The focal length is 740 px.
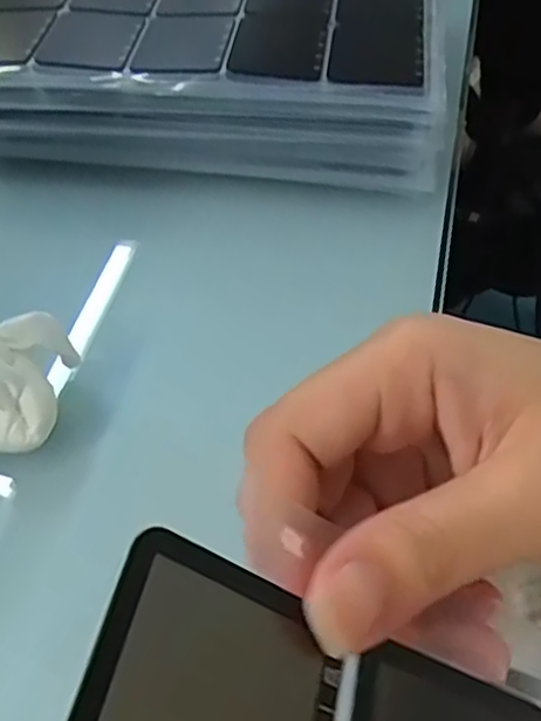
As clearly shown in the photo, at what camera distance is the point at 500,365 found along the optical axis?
17.0 centimetres

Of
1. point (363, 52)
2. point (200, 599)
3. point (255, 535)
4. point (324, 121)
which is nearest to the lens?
point (200, 599)

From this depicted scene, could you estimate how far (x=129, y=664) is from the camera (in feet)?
0.419

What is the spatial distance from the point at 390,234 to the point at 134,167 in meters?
0.150

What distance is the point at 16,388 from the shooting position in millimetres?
293

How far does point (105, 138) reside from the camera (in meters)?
0.399

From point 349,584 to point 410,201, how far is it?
0.287 meters

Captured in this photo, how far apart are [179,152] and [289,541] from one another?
28.7cm

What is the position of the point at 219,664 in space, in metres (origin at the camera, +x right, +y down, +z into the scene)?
(-0.009, 0.054, 0.137)

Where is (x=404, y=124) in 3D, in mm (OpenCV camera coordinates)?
(67, -119, 365)

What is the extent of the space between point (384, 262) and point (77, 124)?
0.625 ft

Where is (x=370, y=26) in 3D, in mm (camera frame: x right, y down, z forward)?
(58, -192, 412)

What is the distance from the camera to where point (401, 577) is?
0.149 metres

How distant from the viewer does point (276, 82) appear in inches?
14.40

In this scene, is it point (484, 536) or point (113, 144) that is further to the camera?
point (113, 144)

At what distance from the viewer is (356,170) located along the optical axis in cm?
38.8

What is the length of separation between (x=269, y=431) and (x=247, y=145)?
0.845 ft

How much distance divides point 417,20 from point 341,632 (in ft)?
1.222

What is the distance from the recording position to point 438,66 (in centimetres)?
38.2

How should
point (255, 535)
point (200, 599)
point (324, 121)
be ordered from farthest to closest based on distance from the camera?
1. point (324, 121)
2. point (255, 535)
3. point (200, 599)

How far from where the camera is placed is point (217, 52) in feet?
1.274

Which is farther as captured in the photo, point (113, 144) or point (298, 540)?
point (113, 144)
